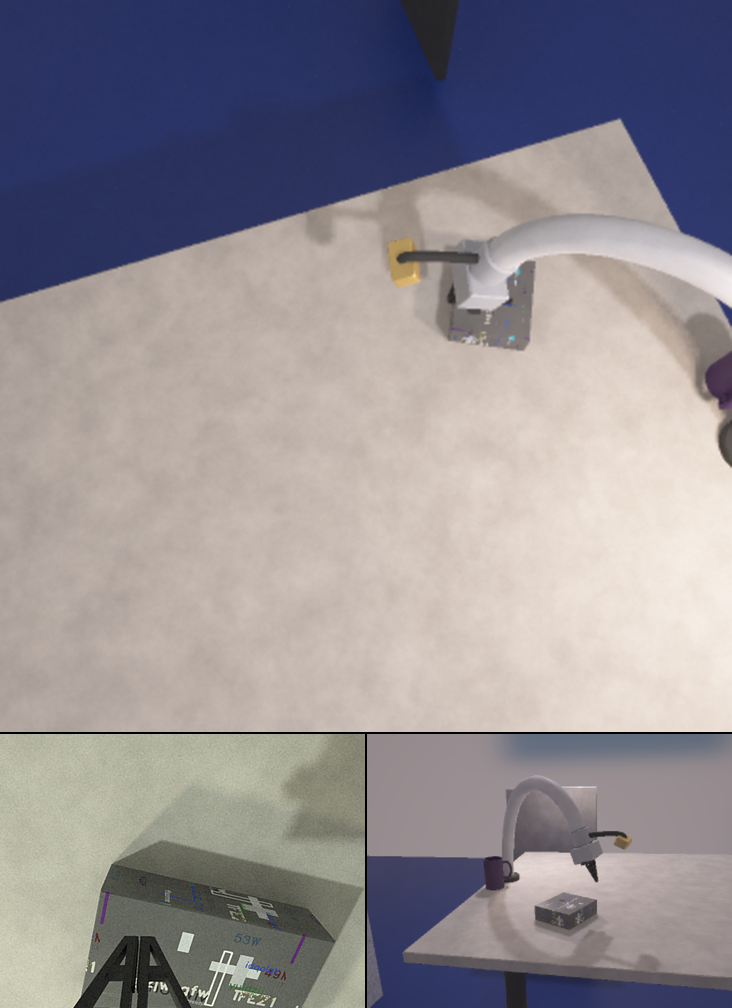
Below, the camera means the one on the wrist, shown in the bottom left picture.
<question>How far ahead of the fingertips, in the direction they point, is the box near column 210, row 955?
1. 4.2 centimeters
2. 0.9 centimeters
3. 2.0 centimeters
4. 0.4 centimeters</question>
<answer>1</answer>
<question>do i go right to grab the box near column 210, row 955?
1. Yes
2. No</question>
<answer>1</answer>
